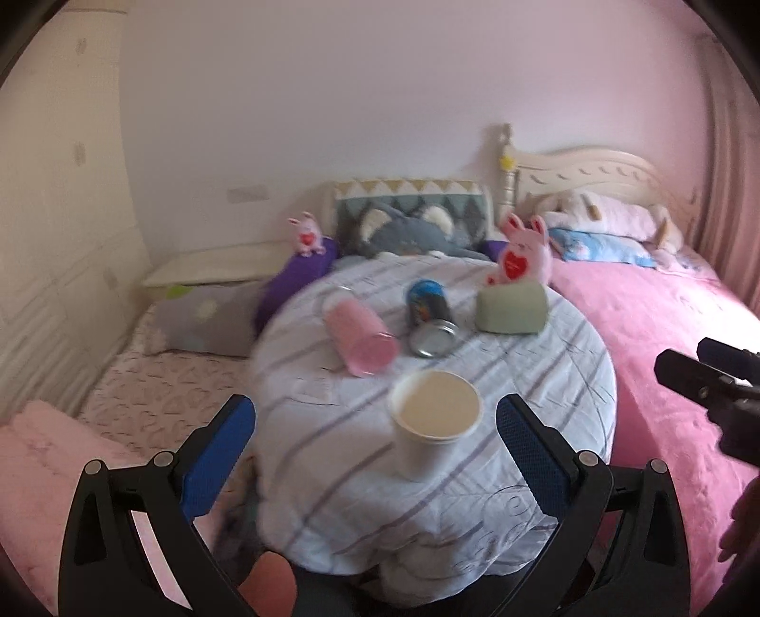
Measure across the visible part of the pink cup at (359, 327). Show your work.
Physical size ≈ 6.7 cm
Edges: (333, 347), (377, 314)
Size in the image = √((377 − 333)² + (347 − 314)²) = 55 px
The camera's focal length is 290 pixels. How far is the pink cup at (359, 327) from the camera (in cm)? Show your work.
Distance from the camera = focal length × physical size / size in the image = 290 × 6.7 / 55 = 35.3 cm
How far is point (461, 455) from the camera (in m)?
0.25
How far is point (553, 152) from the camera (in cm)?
108.0
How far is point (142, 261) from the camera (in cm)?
151.7
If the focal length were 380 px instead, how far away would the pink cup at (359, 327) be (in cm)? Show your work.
Distance from the camera = focal length × physical size / size in the image = 380 × 6.7 / 55 = 46.3 cm
